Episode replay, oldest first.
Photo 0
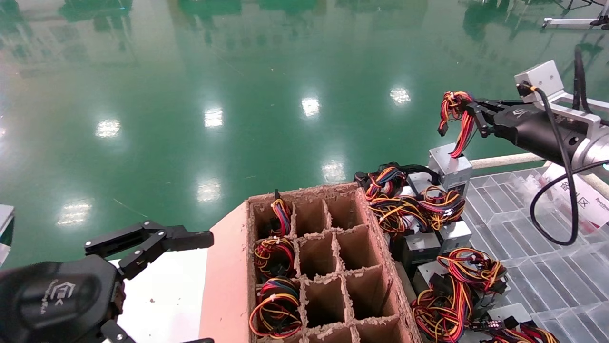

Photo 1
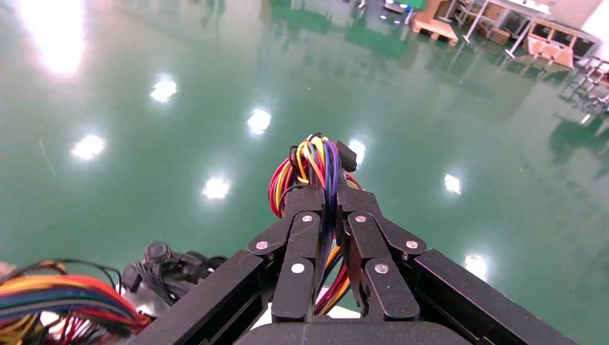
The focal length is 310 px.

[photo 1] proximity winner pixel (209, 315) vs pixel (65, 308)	pixel (209, 315)
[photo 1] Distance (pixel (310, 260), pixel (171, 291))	25 centimetres
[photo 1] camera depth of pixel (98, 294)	23 centimetres
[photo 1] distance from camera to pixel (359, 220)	12 centimetres
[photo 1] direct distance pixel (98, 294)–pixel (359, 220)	22 centimetres
